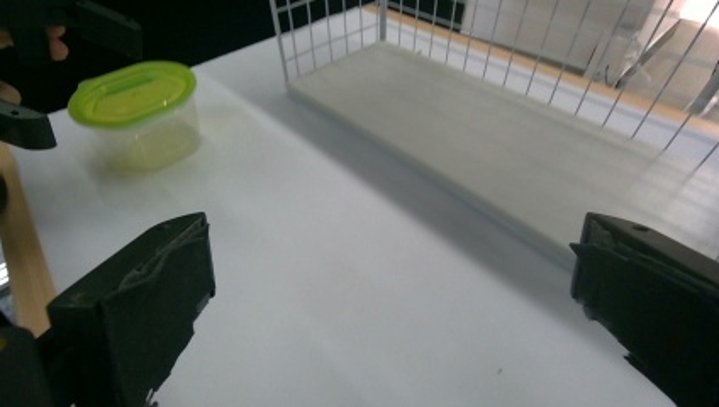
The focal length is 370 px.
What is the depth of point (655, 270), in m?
0.07
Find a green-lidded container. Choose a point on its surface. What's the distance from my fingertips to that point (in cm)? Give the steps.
Where the fingertips would meet: pixel (388, 224), depth ≈ 11.2 cm
Green-lidded container: pixel (133, 104), depth ≈ 30.9 cm
Forward = object depth − fingertip depth = 30.9 − 11.2 = 19.7 cm
Right of the fingertips ≈ -19.9 cm
Down from the fingertips ≈ -9.0 cm
Distance = √(forward² + right² + down²) = √(19.7² + (-19.9)² + (-9.0)²) = 29.4 cm
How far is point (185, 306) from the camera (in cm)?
7.5
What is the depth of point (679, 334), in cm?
6.4
